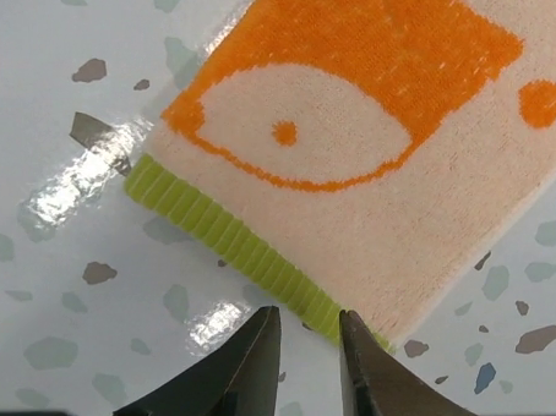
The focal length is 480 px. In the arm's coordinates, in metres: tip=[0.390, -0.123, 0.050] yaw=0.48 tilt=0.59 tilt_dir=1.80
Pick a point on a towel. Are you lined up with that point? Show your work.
Towel: at (393, 100)
Going straight down, the gripper lands at: (297, 279)
Offset right in the image ≈ 0.034 m
Offset up in the image ≈ 0.065 m
Image right, in the arm's axes = (cos(yaw), sin(yaw)) = (cos(0.48), sin(0.48)) = (0.887, 0.462)
Image up, in the arm's axes = (-sin(yaw), cos(yaw)) = (-0.462, 0.887)
Move = offset right · image right + offset up · image up = 0.034 · (0.887, 0.462) + 0.065 · (-0.462, 0.887) = (0.000, 0.073) m
New position = tip + move = (0.390, -0.123) + (0.000, 0.073) = (0.390, -0.050) m
Length of the move = √(0.000² + 0.073²) = 0.073 m
Lined up (within 0.02 m)? 0.073 ≥ 0.02, so no
